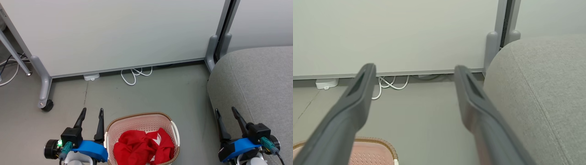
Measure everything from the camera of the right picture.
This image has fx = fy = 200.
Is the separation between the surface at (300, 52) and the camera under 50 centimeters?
Nope.
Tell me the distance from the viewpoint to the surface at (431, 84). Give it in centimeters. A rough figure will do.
88 centimeters.
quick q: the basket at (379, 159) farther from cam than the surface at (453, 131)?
Nope.
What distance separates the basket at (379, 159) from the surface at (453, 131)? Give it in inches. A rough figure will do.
11 inches.
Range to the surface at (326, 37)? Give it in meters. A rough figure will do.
0.70 meters.
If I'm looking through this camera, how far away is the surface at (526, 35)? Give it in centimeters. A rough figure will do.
76 centimeters.
